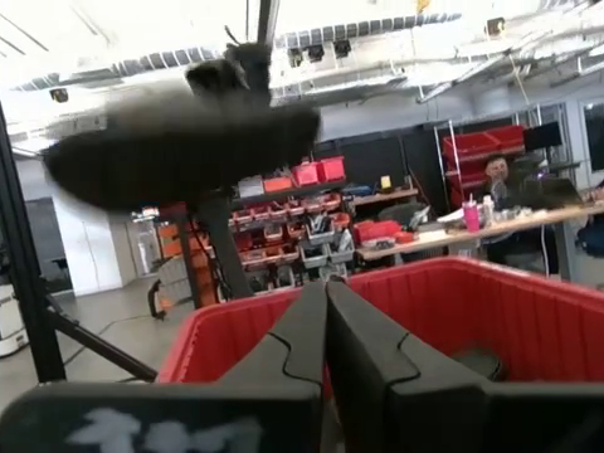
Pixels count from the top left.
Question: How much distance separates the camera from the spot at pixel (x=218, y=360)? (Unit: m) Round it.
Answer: 0.59

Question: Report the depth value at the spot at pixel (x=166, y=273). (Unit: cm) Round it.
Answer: 287

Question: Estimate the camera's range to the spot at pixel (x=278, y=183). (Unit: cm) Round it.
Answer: 251

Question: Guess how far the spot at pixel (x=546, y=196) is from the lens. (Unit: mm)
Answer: 2842

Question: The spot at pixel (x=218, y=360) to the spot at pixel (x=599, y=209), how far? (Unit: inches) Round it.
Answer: 111

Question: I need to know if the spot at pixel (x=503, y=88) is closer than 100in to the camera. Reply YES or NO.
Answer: NO

